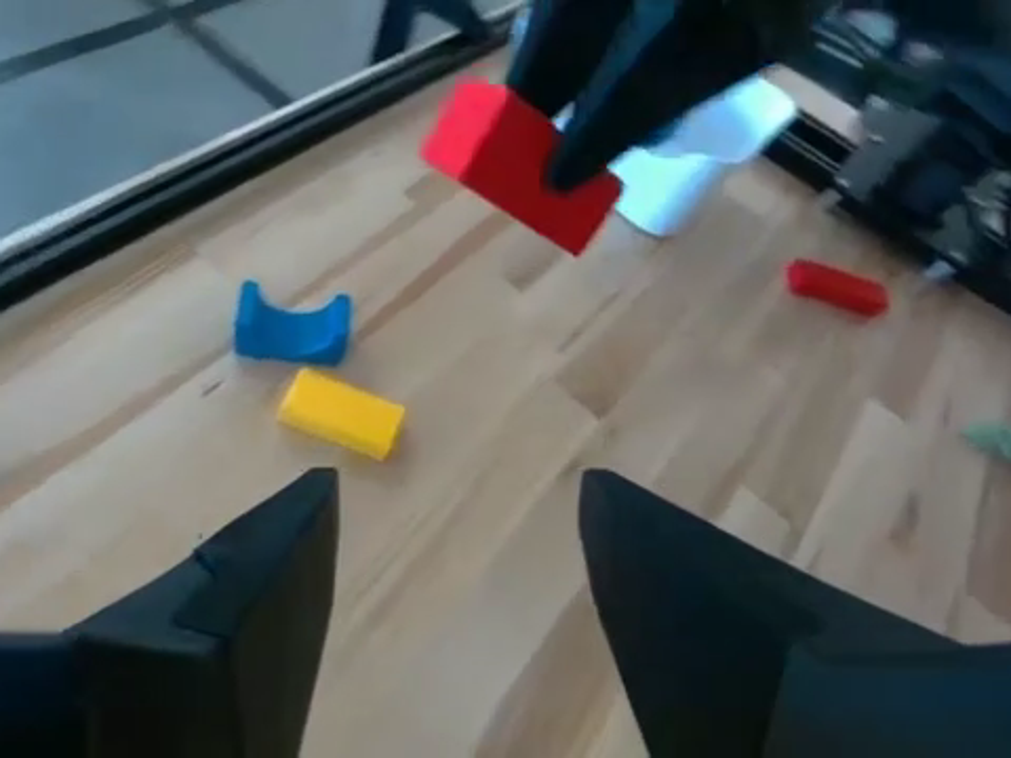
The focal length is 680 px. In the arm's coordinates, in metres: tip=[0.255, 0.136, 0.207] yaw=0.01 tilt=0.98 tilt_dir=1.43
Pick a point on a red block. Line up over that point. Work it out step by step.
Red block: pixel (491, 140)
Spot straight below the gripper: (320, 730)
Gap right in the picture ≈ 0.018 m
Gap up in the picture ≈ 0.127 m
Picture right, in the arm's axes = (cos(yaw), sin(yaw)) = (cos(0.01), sin(0.01)) = (1.000, 0.010)
Picture up, in the arm's axes = (-sin(yaw), cos(yaw)) = (-0.010, 1.000)
Move = gap right × picture right + gap up × picture up = 0.018 × (1.000, 0.010) + 0.127 × (-0.010, 1.000) = (0.017, 0.127) m
Target = tip + move = (0.255, 0.136) + (0.017, 0.127) = (0.272, 0.263) m
Length of the move = √(0.017² + 0.127²) = 0.128 m
Lined up already (within 0.02 m)? 0.128 ≥ 0.02, so no
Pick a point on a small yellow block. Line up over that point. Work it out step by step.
Small yellow block: pixel (342, 413)
Spot straight below the gripper: (320, 730)
Gap right in the picture ≈ -0.002 m
Gap up in the picture ≈ 0.149 m
Picture right, in the arm's axes = (cos(yaw), sin(yaw)) = (cos(0.01), sin(0.01)) = (1.000, 0.010)
Picture up, in the arm's axes = (-sin(yaw), cos(yaw)) = (-0.010, 1.000)
Move = gap right × picture right + gap up × picture up = -0.002 × (1.000, 0.010) + 0.149 × (-0.010, 1.000) = (-0.003, 0.149) m
Target = tip + move = (0.255, 0.136) + (-0.003, 0.149) = (0.252, 0.285) m
Length of the move = √((-0.003)² + 0.149²) = 0.149 m
Lined up already (within 0.02 m)? 0.149 ≥ 0.02, so no
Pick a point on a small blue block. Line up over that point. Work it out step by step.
Small blue block: pixel (281, 335)
Spot straight below the gripper: (320, 730)
Gap right in the picture ≈ -0.039 m
Gap up in the picture ≈ 0.197 m
Picture right, in the arm's axes = (cos(yaw), sin(yaw)) = (cos(0.01), sin(0.01)) = (1.000, 0.010)
Picture up, in the arm's axes = (-sin(yaw), cos(yaw)) = (-0.010, 1.000)
Move = gap right × picture right + gap up × picture up = -0.039 × (1.000, 0.010) + 0.197 × (-0.010, 1.000) = (-0.041, 0.197) m
Target = tip + move = (0.255, 0.136) + (-0.041, 0.197) = (0.214, 0.333) m
Length of the move = √((-0.041)² + 0.197²) = 0.201 m
Lined up already (within 0.02 m)? 0.201 ≥ 0.02, so no
